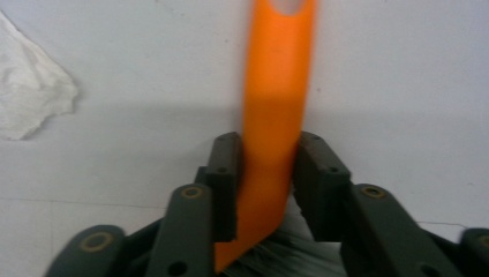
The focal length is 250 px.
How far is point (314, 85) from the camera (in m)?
0.106
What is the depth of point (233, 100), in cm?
10.6
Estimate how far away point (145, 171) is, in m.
0.108
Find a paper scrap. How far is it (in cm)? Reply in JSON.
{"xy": [29, 104], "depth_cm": 9.9}
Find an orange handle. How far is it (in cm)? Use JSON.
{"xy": [277, 115], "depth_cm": 8.3}
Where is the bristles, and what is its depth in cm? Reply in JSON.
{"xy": [277, 256], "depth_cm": 9.7}
